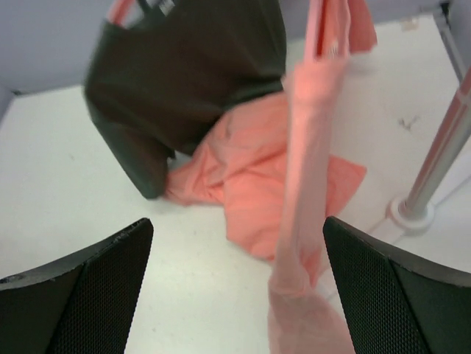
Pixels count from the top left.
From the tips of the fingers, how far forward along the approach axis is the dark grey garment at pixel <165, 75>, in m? 0.322
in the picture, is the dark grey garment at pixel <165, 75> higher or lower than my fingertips higher
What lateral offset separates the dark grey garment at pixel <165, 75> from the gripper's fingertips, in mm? left by 114
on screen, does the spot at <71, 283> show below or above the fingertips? below
